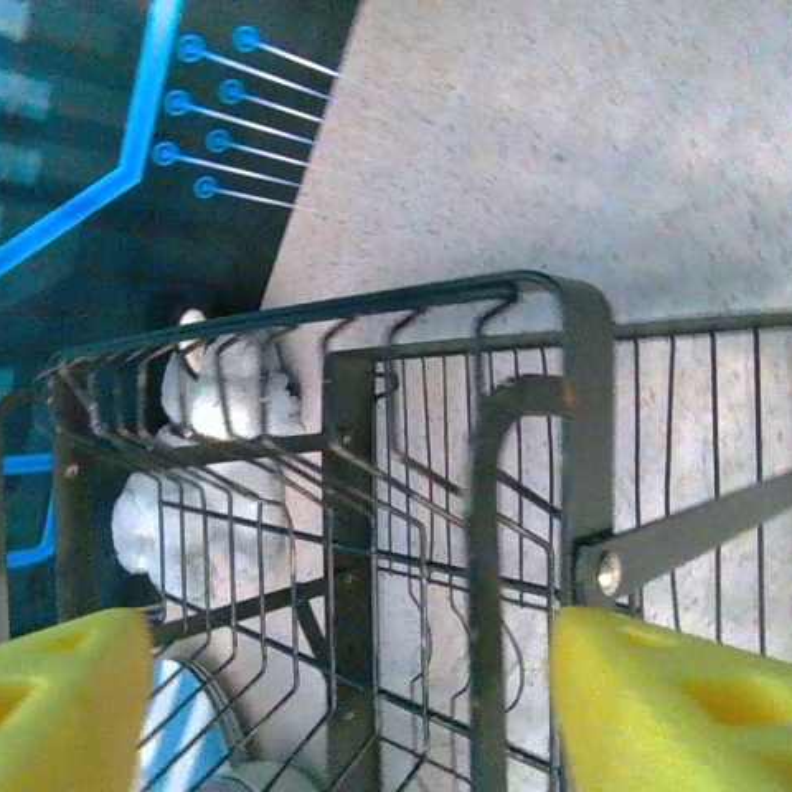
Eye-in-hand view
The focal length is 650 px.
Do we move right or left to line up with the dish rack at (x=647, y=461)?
right
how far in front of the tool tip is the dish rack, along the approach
22.6 cm
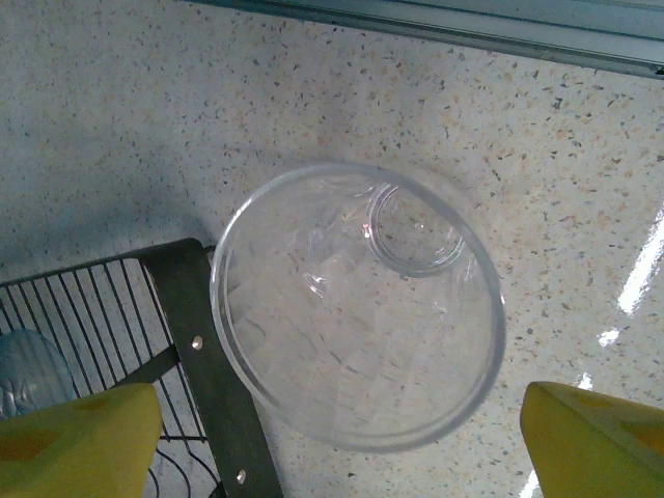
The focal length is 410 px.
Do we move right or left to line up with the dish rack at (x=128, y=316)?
left
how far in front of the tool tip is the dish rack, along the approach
21.0 cm
